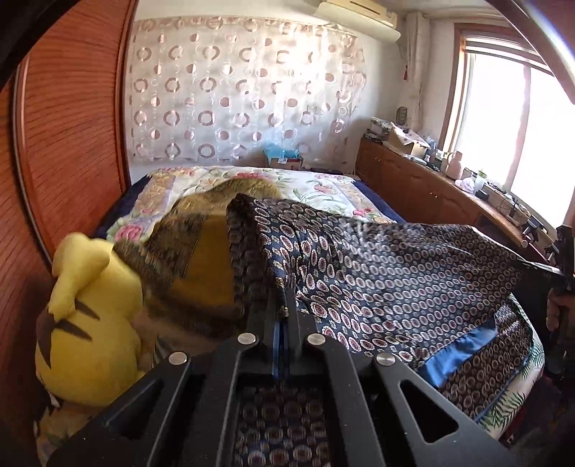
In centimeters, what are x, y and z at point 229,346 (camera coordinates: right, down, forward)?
(-1.9, 3.8, 7.2)

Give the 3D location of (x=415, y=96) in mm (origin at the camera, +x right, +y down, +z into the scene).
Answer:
(1233, -1337, 1432)

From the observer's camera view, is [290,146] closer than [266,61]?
No

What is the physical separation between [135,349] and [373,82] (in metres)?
2.415

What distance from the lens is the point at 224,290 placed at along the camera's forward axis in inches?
6.39

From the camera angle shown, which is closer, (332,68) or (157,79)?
(157,79)

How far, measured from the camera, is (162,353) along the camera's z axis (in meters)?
0.160

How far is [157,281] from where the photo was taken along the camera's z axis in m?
0.150

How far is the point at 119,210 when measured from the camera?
0.701 meters

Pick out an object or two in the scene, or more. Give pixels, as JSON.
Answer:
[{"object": "blue hem band", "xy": [463, 350]}, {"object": "yellow plush toy", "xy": [90, 323]}]

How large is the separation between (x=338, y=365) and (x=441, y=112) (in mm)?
2135

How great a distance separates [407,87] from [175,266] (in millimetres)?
2393

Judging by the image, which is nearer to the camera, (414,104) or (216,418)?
(216,418)

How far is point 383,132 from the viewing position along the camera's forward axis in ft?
5.396

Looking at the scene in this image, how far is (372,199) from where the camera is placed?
123.6 centimetres

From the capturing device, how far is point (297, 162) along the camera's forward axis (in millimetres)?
1757

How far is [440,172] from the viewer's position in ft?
4.345

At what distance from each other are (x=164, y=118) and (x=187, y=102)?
232 millimetres
